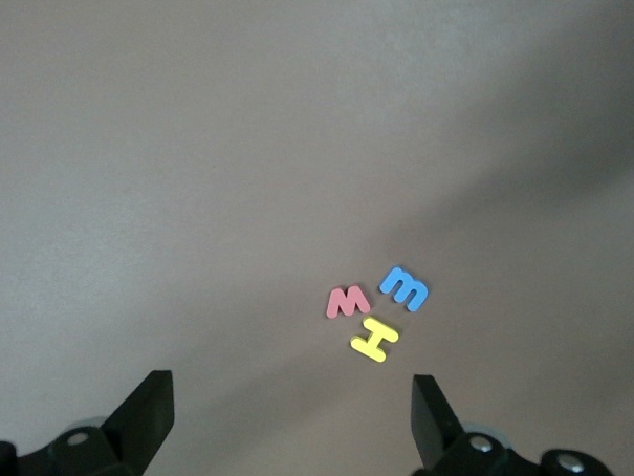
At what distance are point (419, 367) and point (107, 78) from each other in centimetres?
34.7

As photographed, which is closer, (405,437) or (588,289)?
(588,289)

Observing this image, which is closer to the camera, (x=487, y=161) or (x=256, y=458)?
(x=487, y=161)

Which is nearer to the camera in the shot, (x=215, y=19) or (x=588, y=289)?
(x=215, y=19)

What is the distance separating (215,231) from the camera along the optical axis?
0.333m

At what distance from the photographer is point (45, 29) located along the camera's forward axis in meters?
0.312

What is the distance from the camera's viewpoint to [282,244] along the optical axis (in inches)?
13.11

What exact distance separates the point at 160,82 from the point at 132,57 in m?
0.028

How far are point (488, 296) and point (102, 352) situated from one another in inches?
13.16

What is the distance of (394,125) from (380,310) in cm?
15.1

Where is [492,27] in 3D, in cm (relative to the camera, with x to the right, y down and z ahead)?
(13.2, -15.9, 30.5)

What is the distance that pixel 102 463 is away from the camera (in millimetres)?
93

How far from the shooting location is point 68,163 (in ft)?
1.073

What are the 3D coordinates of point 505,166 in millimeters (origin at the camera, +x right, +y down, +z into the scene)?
(149, -57, 319)

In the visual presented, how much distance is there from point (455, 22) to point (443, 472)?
0.313 metres

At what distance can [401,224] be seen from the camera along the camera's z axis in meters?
0.328

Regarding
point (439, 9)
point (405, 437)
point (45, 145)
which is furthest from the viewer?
point (405, 437)

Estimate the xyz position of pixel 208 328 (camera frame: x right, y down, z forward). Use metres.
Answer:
(-0.093, 0.077, 0.346)

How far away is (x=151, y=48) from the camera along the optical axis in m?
0.313

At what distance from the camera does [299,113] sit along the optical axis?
317 millimetres

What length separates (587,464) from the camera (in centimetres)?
9.3

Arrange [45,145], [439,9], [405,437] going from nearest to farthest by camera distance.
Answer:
[439,9] < [45,145] < [405,437]

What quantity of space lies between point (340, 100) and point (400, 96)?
0.154 feet
